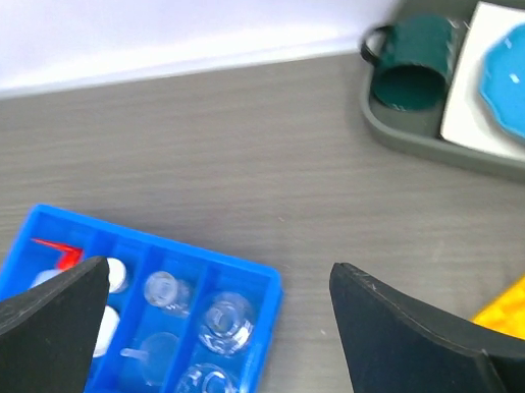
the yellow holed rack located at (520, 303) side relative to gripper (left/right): right
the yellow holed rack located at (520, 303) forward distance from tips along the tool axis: 5in
